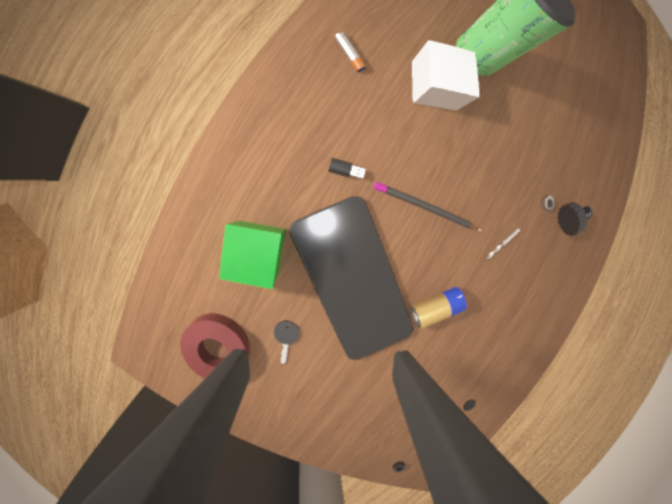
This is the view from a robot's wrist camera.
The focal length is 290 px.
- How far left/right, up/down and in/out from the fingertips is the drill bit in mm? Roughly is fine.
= 184 right / 37 up / 143 forward
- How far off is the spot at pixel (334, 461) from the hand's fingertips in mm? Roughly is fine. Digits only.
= 282
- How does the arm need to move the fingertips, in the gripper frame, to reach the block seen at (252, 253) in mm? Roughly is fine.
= 53 left / 41 up / 90 forward
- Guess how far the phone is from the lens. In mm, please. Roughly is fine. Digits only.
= 260
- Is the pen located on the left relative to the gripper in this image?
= no
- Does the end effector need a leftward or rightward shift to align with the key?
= left
